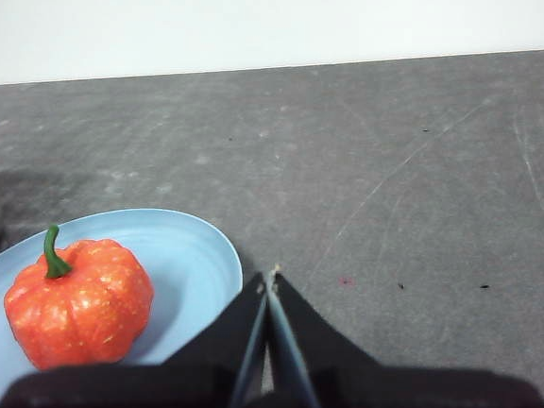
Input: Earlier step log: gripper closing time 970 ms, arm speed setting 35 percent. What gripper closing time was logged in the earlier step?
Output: 970 ms
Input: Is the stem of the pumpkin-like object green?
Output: Yes, its stem is green.
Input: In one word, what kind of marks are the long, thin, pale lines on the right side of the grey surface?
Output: Scratches
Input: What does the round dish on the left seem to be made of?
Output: It seems to be made of plastic.
Input: Looking at this photo, is the blue plate at (x=189, y=258) or the pumpkin at (x=79, y=303) farther from where the picture was taken? Return JSON.
Output: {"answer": "blue plate"}
